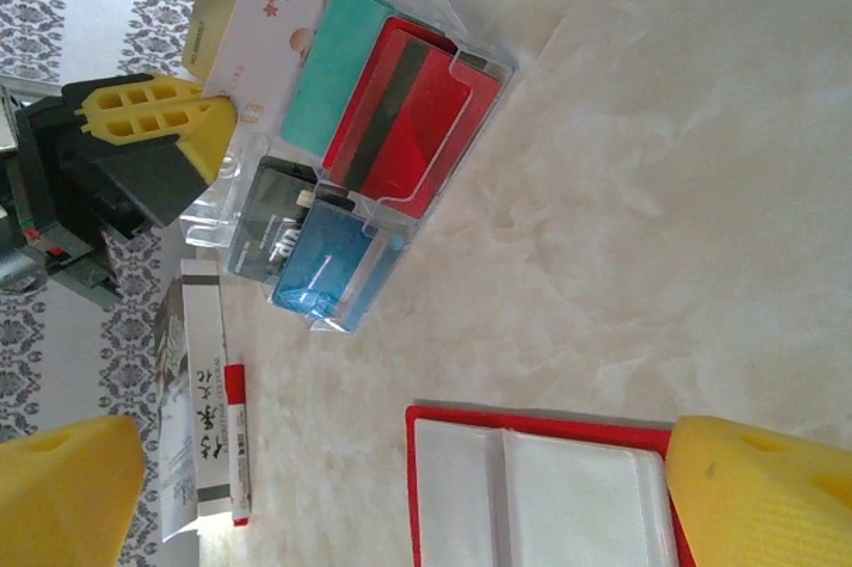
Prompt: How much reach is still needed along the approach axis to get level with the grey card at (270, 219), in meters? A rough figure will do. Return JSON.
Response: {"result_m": 0.22}

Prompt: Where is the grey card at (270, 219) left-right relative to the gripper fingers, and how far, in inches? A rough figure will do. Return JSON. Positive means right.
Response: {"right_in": -3}

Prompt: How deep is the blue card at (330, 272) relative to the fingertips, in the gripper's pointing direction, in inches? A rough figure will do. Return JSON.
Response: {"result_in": 8}

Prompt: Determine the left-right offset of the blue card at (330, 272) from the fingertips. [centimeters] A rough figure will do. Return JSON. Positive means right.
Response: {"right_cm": -4}

